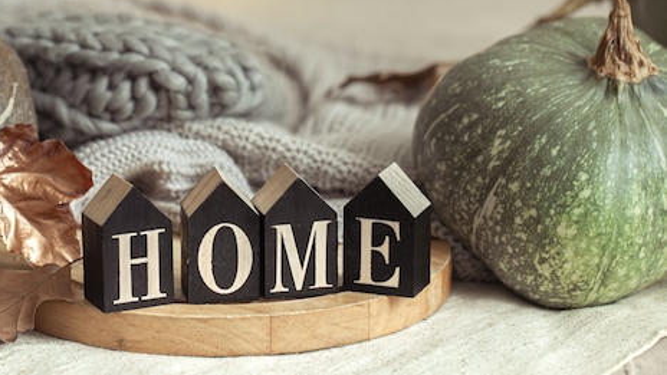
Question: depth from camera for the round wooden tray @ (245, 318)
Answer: 42.9 inches

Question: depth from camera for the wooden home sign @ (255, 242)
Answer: 43.6 inches

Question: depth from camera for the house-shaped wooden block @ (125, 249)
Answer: 42.8 inches

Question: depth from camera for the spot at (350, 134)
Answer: 53.3 inches

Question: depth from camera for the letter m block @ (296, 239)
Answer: 43.6 inches

